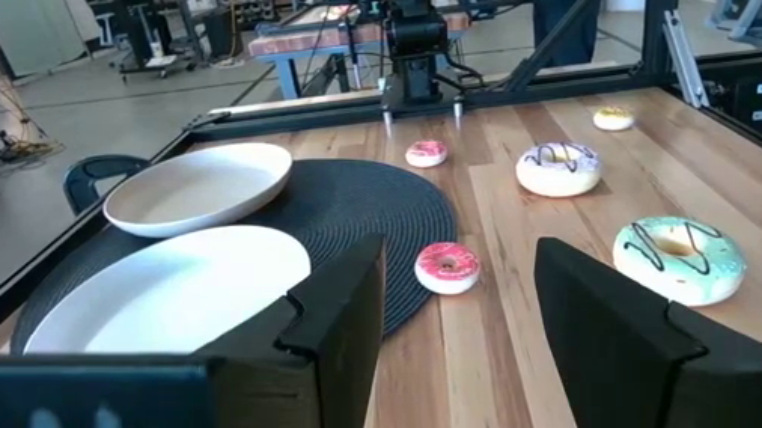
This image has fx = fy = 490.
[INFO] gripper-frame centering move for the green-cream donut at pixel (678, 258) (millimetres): right by 161, down by 109
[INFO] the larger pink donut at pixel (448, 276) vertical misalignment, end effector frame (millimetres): down by 135
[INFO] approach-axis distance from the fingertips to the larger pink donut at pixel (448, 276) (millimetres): 215
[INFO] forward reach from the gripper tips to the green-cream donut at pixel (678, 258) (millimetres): 196
